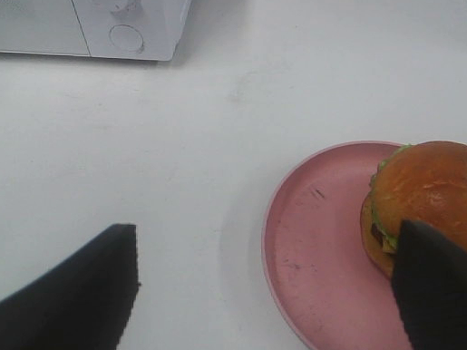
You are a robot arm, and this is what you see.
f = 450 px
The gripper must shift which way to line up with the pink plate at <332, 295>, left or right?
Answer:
right
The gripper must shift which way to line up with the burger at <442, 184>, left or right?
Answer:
right
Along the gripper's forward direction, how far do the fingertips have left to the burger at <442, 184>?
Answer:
approximately 0.156 m
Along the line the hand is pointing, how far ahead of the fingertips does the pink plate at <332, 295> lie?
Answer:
approximately 0.180 m
